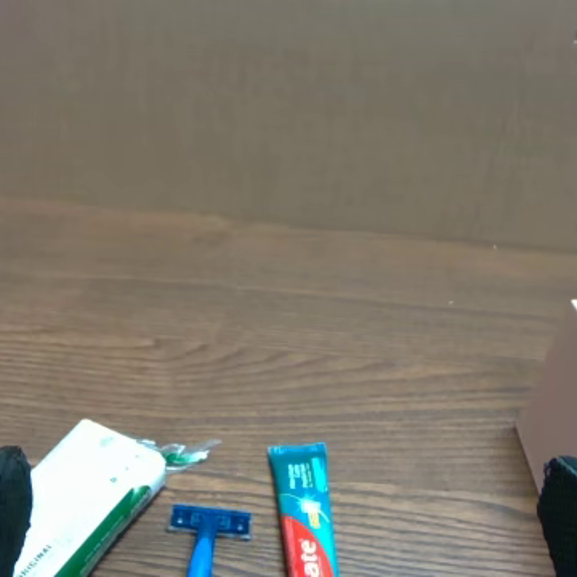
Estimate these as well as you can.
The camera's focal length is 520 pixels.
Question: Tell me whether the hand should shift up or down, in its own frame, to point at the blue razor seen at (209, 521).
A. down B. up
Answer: A.

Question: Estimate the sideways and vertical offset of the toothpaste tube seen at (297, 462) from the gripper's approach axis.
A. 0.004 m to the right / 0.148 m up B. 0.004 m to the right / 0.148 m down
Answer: B.

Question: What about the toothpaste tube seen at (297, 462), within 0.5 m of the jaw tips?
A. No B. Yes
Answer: B.

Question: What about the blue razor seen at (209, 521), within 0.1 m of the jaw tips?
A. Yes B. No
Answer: B.

